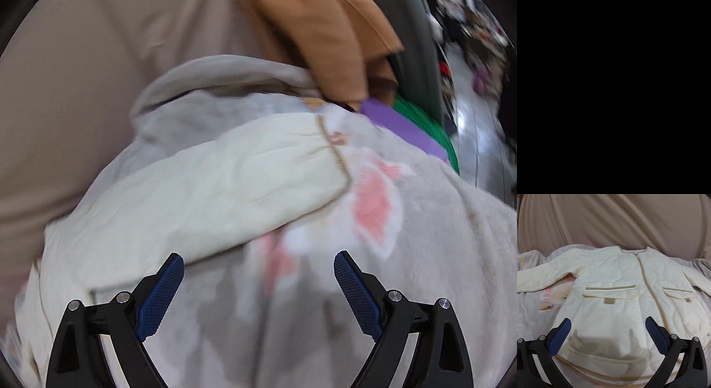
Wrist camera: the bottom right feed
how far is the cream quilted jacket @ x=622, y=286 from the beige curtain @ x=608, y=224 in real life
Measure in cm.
In the real scene, the beige curtain @ x=608, y=224 and the cream quilted jacket @ x=622, y=286 are separated by 38.5 cm, point to point.

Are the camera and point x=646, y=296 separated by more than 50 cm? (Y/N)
N

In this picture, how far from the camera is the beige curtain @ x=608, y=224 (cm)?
The distance between the camera and the beige curtain @ x=608, y=224 comes out to 41.5 cm.

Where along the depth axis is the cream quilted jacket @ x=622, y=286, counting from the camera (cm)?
The cream quilted jacket @ x=622, y=286 is at a depth of 28.4 cm.

